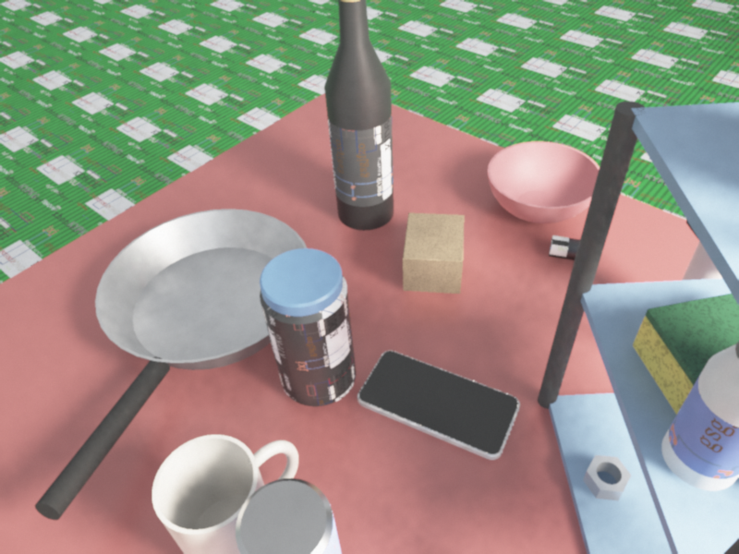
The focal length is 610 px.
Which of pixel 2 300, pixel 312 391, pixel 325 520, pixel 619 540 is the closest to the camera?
pixel 325 520

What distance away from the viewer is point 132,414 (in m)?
0.561

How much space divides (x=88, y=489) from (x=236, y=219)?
352mm

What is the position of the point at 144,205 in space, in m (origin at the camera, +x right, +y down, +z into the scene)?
(-0.316, -0.101, 0.857)

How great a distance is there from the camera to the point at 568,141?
2372 mm

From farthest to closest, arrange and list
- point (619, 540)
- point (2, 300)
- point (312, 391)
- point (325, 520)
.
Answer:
point (2, 300), point (312, 391), point (619, 540), point (325, 520)

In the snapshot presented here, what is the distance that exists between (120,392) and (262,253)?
237 millimetres

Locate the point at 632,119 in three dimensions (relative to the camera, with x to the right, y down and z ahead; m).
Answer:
(0.159, -0.096, 0.369)

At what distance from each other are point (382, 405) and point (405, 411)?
23mm

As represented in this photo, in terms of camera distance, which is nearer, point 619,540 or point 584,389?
point 619,540

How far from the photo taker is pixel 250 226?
2.518 ft

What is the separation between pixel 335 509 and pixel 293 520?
0.137m

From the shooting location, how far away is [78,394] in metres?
0.636

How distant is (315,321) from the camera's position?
1.694 ft

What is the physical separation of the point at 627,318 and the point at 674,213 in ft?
5.929

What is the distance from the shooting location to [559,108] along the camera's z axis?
2546 millimetres

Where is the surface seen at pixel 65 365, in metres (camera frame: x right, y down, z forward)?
(-0.332, 0.096, 0.664)

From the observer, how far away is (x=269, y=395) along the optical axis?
624mm

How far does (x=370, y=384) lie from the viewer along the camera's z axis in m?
0.618

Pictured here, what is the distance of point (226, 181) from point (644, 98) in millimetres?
2254

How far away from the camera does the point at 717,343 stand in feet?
1.283

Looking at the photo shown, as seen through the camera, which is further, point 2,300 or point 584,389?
point 2,300
